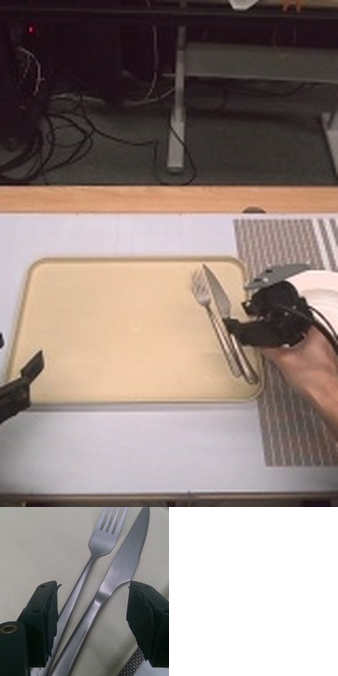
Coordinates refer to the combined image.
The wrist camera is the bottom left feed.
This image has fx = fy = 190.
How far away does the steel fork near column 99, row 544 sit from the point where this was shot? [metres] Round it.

0.18 metres

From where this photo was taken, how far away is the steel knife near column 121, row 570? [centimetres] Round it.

17 centimetres

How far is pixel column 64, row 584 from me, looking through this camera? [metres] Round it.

0.16 metres

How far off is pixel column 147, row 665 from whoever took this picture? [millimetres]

109 millimetres

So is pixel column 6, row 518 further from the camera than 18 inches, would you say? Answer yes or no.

No

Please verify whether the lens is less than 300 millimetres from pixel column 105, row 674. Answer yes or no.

Yes

